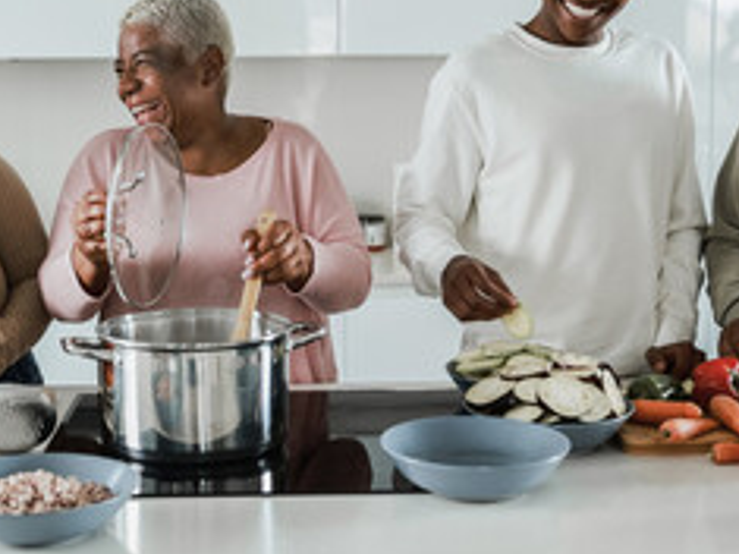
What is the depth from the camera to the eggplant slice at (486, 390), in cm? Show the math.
Edges: (464, 398), (515, 382)
Physical span across the line of sight ≈ 6.8 cm
Span in the image = √((515 − 464)² + (398 − 382)²) = 53 px
Focal length ≈ 1300 px
Depth = focal length × physical span / span in the image = 1300 × 6.8 / 53 = 166.8 cm
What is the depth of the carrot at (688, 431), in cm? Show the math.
Edges: (659, 433), (718, 424)
Physical span across the line of sight ≈ 7.4 cm
Span in the image = √((718 − 659)² + (433 − 424)²) = 60 px
Depth = focal length × physical span / span in the image = 1300 × 7.4 / 60 = 160.3 cm
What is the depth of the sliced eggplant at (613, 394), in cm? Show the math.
Edges: (603, 365), (623, 416)
Physical span across the line of sight ≈ 6.8 cm
Span in the image = √((623 − 603)² + (416 − 365)²) = 55 px
Depth = focal length × physical span / span in the image = 1300 × 6.8 / 55 = 160.7 cm
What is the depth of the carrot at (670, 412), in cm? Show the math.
Edges: (631, 413), (703, 413)
Physical span across the line of sight ≈ 9.2 cm
Span in the image = 703 − 631 = 72 px
Depth = focal length × physical span / span in the image = 1300 × 9.2 / 72 = 166.1 cm
